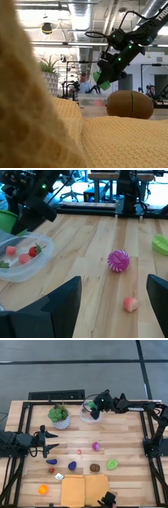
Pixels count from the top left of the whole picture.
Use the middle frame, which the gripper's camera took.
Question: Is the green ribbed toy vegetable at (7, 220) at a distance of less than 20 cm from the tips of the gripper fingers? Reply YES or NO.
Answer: NO

